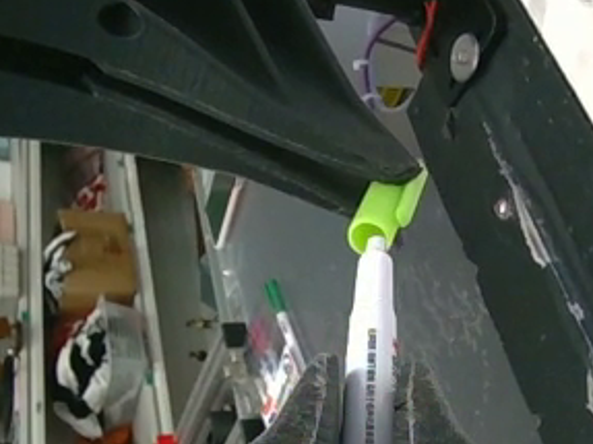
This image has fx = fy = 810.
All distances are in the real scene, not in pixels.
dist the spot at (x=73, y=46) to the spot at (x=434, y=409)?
13 centimeters
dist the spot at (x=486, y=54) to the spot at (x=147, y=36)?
32 centimeters
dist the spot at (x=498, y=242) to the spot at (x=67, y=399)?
197 centimeters
